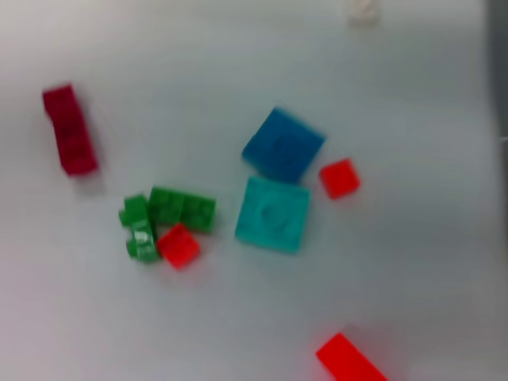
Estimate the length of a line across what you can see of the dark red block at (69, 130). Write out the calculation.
Actual span ≈ 1.5 cm
Edges: (56, 135), (85, 126)
Span in the image = sqrt((85 - 56)^2 + (135 - 126)^2) = 30 px
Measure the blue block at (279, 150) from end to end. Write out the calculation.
Actual span ≈ 3.5 cm
Edges: (264, 174), (299, 121)
Span in the image = sqrt((299 - 264)^2 + (174 - 121)^2) = 64 px
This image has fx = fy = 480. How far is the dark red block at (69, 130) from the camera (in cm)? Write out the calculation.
Distance = focal length * actual span / span in the image = 480 * 1.5 / 30 = 24.0 cm
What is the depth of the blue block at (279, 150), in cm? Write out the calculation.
Distance = focal length * actual span / span in the image = 480 * 3.5 / 64 = 26.2 cm
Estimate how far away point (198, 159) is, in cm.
25.1
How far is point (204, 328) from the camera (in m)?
0.225
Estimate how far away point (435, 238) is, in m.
0.245
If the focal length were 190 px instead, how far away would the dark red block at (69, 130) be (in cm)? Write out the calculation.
Distance = focal length * actual span / span in the image = 190 * 1.5 / 30 = 9.5 cm
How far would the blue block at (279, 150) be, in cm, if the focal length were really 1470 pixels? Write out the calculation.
Distance = focal length * actual span / span in the image = 1470 * 3.5 / 64 = 80.4 cm
